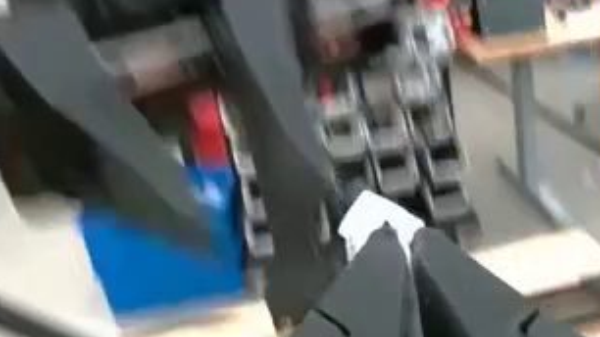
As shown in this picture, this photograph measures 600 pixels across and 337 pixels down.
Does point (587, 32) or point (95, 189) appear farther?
point (587, 32)

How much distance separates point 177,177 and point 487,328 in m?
0.090

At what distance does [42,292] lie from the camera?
106.21 inches

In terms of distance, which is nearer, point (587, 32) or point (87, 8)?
point (87, 8)

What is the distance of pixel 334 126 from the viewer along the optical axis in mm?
2277

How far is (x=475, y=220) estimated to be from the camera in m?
2.419

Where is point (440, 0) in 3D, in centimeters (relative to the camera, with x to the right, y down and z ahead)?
(49.1, -58.5, 217.5)

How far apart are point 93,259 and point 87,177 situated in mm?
2284

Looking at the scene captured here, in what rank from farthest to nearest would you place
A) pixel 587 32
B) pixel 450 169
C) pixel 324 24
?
pixel 450 169 > pixel 587 32 > pixel 324 24

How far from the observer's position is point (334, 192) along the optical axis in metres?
0.145

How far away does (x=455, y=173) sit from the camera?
235.2 cm

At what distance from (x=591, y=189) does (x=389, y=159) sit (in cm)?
100.8

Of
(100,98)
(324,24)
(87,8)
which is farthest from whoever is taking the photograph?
(324,24)

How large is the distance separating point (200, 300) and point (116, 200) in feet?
7.493

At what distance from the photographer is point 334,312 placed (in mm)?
73

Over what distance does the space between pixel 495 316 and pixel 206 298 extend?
7.781 feet

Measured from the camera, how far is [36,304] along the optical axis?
2.606 m

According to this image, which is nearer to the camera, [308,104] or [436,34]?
[308,104]

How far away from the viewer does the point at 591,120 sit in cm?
330.5

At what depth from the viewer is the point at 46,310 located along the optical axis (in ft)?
8.387

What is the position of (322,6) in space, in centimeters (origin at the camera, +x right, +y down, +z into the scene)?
(0.8, -5.3, 20.6)

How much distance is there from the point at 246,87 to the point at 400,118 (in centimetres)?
213.8

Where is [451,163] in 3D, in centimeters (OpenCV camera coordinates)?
(57.3, -1.9, 235.8)
